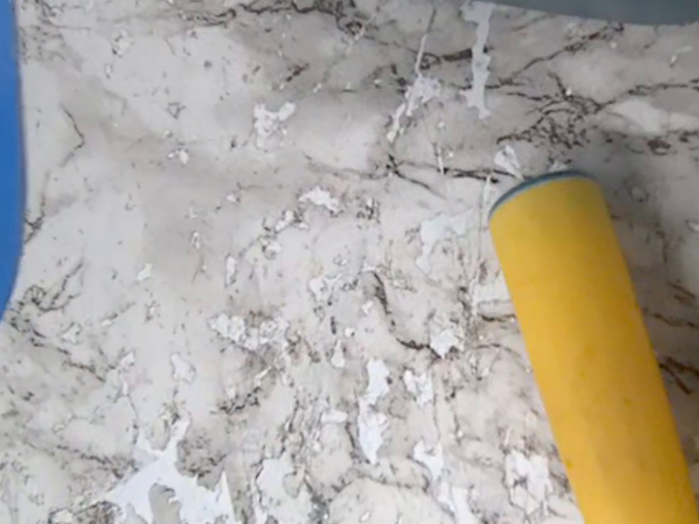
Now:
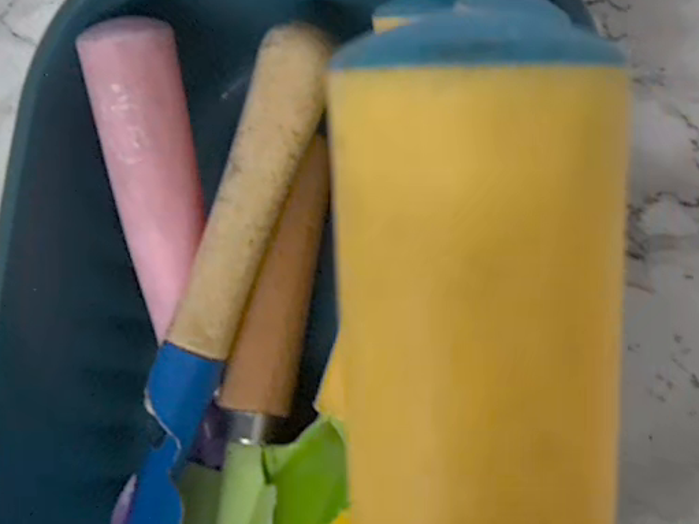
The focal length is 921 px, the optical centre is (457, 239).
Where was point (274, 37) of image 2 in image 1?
out of view
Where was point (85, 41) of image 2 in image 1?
out of view
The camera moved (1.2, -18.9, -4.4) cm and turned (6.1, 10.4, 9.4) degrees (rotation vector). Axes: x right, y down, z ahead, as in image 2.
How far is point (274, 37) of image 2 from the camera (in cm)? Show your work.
In image 1: out of view, so can't triangulate
Depth ≈ 25.2 cm
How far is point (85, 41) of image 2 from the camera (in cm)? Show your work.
In image 1: out of view, so can't triangulate
Depth ≈ 24.7 cm
